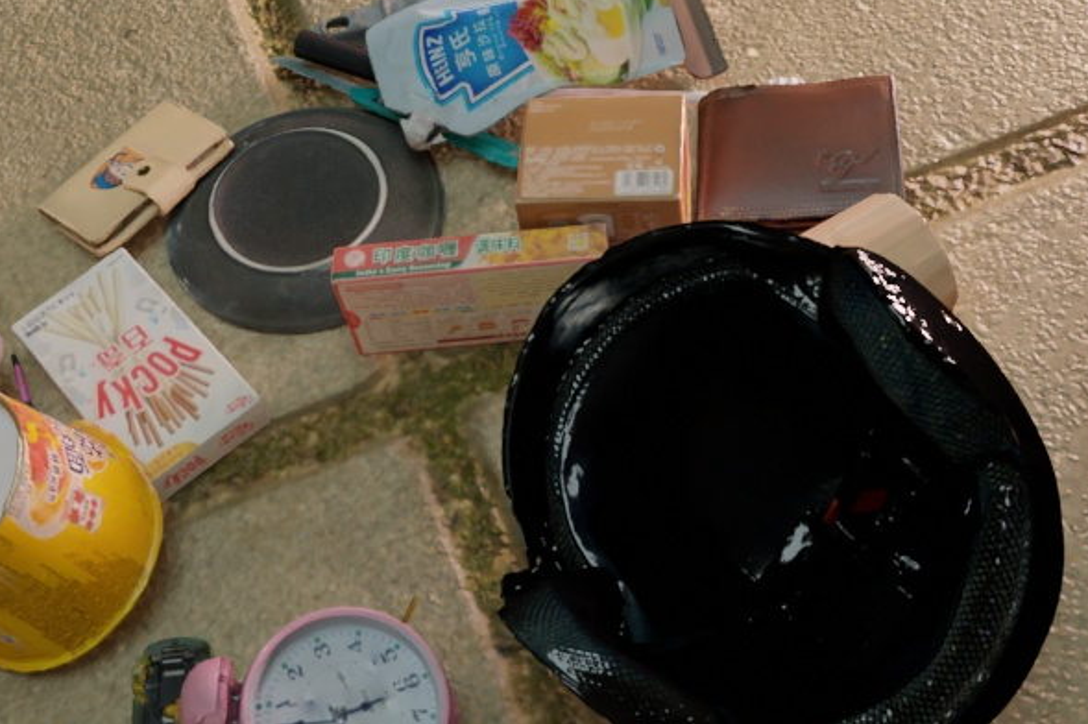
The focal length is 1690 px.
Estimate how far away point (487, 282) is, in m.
0.955
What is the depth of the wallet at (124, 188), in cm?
108.5
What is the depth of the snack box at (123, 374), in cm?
100.5
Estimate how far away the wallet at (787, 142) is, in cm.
101.8
